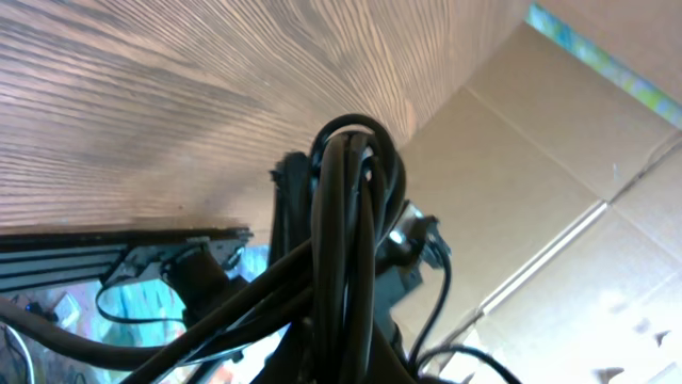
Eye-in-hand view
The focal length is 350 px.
Which is at a greater distance from the camera, the spot at pixel (93, 43) or the spot at pixel (586, 158)? Format: JSON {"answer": "spot at pixel (586, 158)"}
Estimate the camera's range to the spot at pixel (261, 46). Report lengths in mm. Format: JSON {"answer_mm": 328}
Compute the depth of the spot at pixel (197, 212) in camera coordinates. Report lengths in mm. Format: JSON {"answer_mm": 462}
